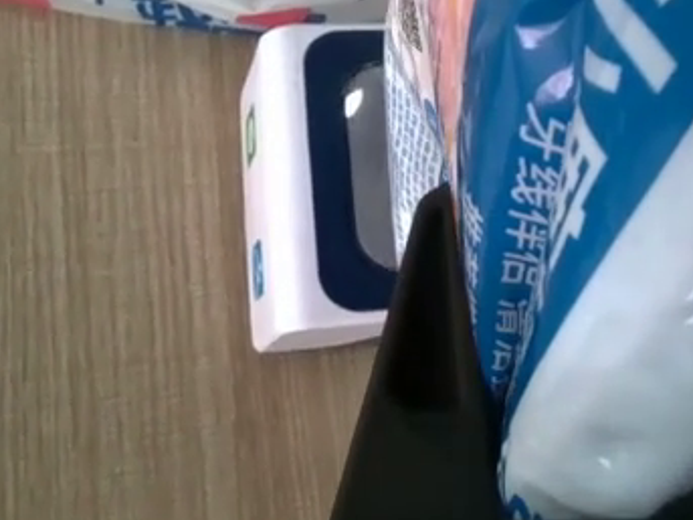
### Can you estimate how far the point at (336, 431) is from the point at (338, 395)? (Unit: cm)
1.1 centimetres

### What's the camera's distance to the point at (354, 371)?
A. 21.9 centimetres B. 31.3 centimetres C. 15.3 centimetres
A.

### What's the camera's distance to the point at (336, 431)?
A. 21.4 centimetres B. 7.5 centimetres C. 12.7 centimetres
A.

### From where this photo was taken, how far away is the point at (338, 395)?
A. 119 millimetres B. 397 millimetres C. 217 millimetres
C.

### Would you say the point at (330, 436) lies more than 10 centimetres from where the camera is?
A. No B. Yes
B.

